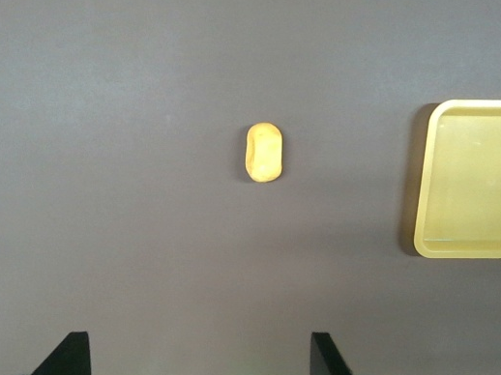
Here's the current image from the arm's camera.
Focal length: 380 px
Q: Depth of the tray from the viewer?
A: about 65.0 cm
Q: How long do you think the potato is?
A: about 9.2 cm
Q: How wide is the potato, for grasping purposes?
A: about 5.9 cm
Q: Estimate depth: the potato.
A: about 56.8 cm
